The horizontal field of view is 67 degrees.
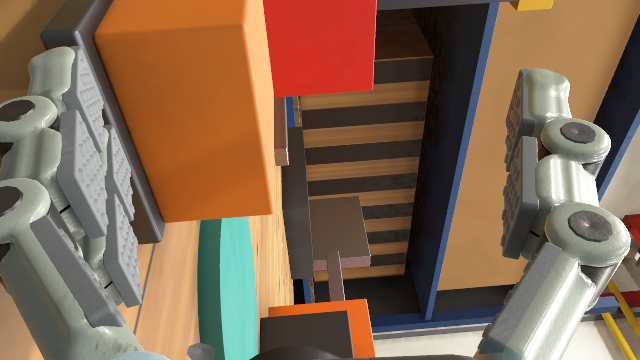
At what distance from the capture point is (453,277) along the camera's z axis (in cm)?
321.1

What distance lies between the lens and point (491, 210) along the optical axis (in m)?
2.785

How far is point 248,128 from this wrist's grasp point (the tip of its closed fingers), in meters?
0.046

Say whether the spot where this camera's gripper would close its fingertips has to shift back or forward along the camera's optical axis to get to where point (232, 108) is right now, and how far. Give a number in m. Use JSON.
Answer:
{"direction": "forward", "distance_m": 0.032}

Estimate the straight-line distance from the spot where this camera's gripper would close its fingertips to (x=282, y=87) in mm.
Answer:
730

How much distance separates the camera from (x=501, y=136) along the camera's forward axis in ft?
7.917

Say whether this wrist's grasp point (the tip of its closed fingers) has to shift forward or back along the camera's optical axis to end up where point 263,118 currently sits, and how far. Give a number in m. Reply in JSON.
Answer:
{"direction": "forward", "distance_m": 0.050}

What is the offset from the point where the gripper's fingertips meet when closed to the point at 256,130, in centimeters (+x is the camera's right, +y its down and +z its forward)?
(-2.1, 0.4, 4.0)

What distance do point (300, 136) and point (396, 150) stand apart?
105.8cm

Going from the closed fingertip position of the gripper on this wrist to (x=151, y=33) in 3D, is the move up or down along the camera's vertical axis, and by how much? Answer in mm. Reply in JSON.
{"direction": "up", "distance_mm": 24}

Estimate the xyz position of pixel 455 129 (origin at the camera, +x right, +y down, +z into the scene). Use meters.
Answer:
(0.650, -0.242, 2.331)

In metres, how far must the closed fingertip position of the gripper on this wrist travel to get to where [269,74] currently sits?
0.122

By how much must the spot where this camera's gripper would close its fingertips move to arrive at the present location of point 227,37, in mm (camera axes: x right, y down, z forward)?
(-27, -24, 14)

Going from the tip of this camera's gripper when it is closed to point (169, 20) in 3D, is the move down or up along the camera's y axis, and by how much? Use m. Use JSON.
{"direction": "up", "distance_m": 0.030}

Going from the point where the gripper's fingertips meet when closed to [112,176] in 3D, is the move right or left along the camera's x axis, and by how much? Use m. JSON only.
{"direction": "left", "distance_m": 0.052}

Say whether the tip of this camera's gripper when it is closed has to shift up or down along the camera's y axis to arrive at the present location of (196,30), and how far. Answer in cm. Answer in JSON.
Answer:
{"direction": "up", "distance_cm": 2.6}

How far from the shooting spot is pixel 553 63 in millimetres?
2148

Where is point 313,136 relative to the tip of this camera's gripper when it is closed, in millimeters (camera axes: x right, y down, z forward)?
(-31, -203, 2371)

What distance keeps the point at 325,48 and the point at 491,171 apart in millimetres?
1984

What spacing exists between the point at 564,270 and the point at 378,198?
2.795 m
